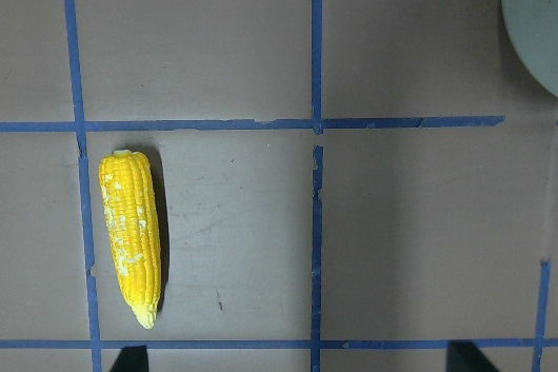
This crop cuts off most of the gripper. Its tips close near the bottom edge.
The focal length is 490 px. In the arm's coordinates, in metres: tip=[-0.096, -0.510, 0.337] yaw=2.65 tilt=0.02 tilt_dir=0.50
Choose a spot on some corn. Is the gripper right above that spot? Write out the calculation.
Corn: pixel (127, 191)
Going straight down, the gripper lands at: (274, 192)
Error right in the image ≈ -0.138 m
Error up in the image ≈ 0.010 m
Image right, in the arm's axes = (cos(yaw), sin(yaw)) = (cos(2.65), sin(2.65)) = (-0.882, 0.472)
Image up, in the arm's axes = (-sin(yaw), cos(yaw)) = (-0.472, -0.882)
Move = error right * image right + error up * image up = -0.138 * (-0.882, 0.472) + 0.010 * (-0.472, -0.882) = (0.117, -0.074) m
Target = tip + move = (-0.096, -0.510) + (0.117, -0.074) = (0.021, -0.584) m
Length of the move = sqrt(0.117^2 + (-0.074)^2) = 0.138 m
Lined up (within 0.02 m)? 0.138 >= 0.02, so no
